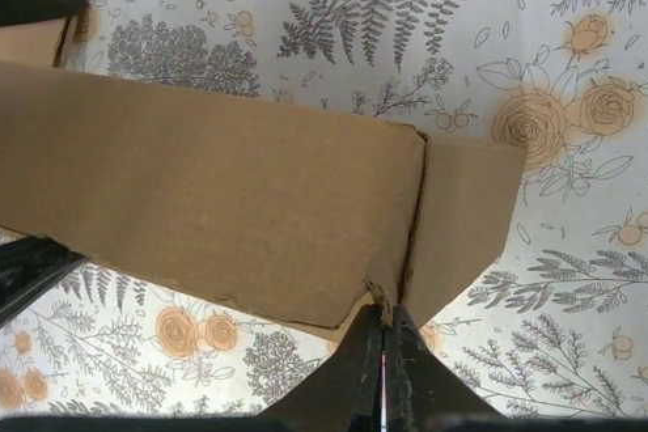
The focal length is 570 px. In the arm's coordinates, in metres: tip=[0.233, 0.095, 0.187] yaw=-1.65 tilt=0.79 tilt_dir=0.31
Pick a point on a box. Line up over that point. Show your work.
Box: pixel (168, 195)
Spot straight below the gripper: (501, 235)
Error right in the image: about -0.049 m
Error up in the image: about 0.033 m
Image right, in the arm's axes = (cos(yaw), sin(yaw)) = (cos(-1.65), sin(-1.65)) = (-0.079, -0.997)
Image up, in the arm's axes = (-sin(yaw), cos(yaw)) = (0.997, -0.079)
Move = error right * image right + error up * image up = -0.049 * (-0.079, -0.997) + 0.033 * (0.997, -0.079) = (0.037, 0.046) m
Goal = tip + move = (0.233, 0.095) + (0.037, 0.046) = (0.270, 0.141) m
Distance to move = sqrt(0.037^2 + 0.046^2) = 0.059 m
Lined up to begin with (within 0.02 m)? 0.059 >= 0.02, so no
